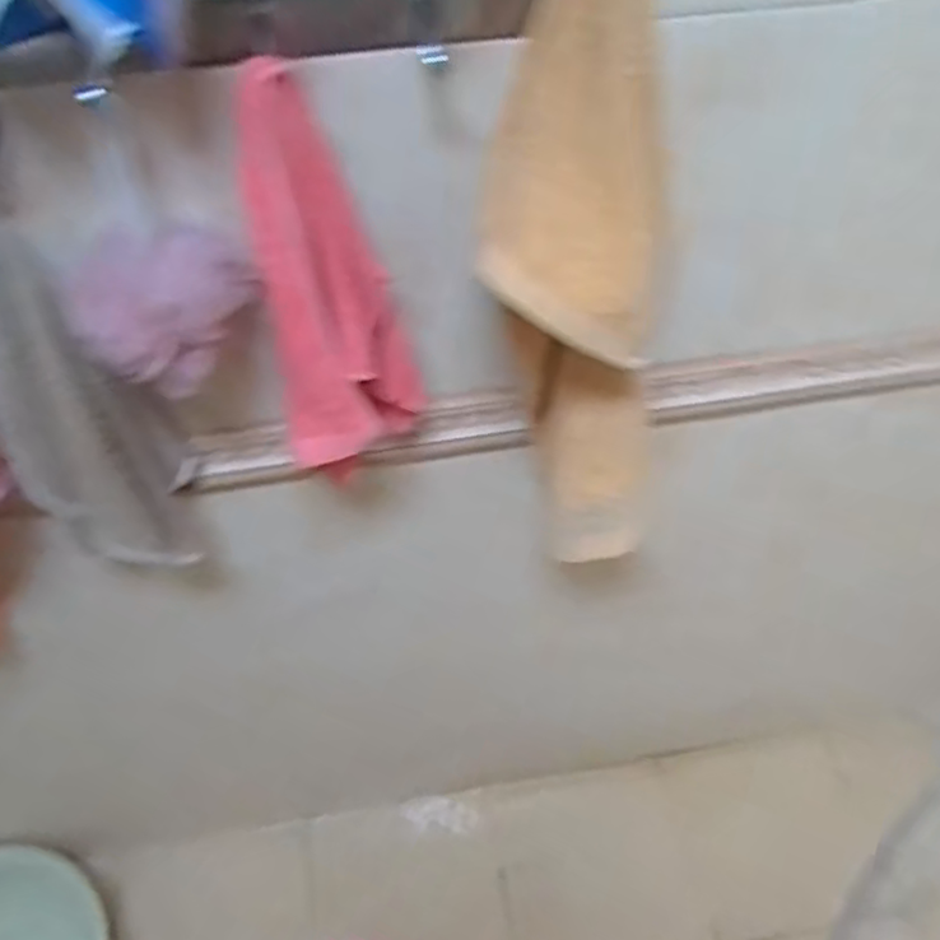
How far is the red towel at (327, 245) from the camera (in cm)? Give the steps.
Opposite edges: (268, 57), (349, 470)
True size ≈ 28.6 cm
Size in pixels = √((349 - 268)² + (470 - 57)²) = 421 px
Focal length ≈ 820 px
Distance from the camera = focal length · true size / size in pixels = 820 · 28.6 / 421 = 55.7 cm
